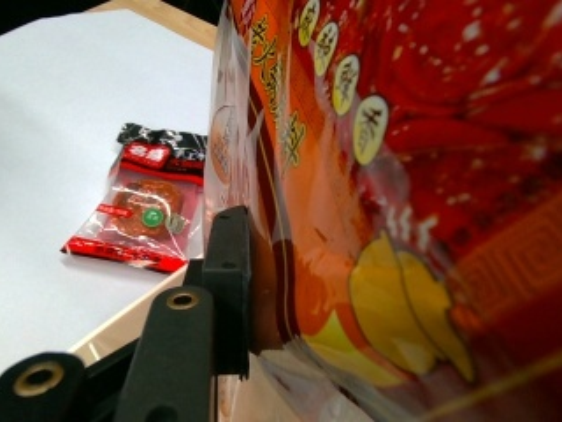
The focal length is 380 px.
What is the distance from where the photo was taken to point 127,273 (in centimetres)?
29.7

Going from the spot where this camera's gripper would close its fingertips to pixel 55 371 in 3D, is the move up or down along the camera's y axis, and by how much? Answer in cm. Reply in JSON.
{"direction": "down", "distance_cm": 2.0}

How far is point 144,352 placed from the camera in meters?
0.061

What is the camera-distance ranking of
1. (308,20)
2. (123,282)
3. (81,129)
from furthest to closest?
(81,129) → (123,282) → (308,20)

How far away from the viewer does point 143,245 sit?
0.298 metres

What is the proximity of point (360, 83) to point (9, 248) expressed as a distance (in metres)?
0.345

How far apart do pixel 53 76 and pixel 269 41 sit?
1.552ft

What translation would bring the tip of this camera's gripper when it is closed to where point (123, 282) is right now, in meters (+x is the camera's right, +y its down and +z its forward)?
(-0.125, 0.050, 0.180)

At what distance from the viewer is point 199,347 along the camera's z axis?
0.207 ft

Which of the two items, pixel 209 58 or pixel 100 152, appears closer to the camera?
pixel 100 152

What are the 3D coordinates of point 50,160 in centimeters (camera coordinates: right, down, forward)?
(-23.3, -5.1, 36.9)

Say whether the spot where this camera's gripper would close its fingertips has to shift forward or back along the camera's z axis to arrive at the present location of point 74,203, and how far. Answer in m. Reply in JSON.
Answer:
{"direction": "forward", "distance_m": 0.225}

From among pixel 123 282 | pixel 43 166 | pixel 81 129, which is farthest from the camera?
pixel 81 129

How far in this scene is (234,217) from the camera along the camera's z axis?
4.17 inches

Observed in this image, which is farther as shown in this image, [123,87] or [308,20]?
[123,87]

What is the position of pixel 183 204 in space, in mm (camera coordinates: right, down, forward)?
(-85, -5, 328)

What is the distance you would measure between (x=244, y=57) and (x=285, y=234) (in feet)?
0.221

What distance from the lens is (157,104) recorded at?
1.416ft

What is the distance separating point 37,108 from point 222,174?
384 mm

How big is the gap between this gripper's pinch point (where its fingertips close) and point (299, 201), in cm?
3.5

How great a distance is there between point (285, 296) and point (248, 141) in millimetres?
52

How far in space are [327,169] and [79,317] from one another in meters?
0.271

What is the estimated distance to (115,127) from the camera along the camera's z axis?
1.326 feet

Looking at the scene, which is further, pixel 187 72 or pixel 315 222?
pixel 187 72

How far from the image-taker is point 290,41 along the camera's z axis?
0.292ft

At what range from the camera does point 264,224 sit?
3.68 inches

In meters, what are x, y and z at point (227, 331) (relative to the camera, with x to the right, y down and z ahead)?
(-0.012, 0.027, 0.083)
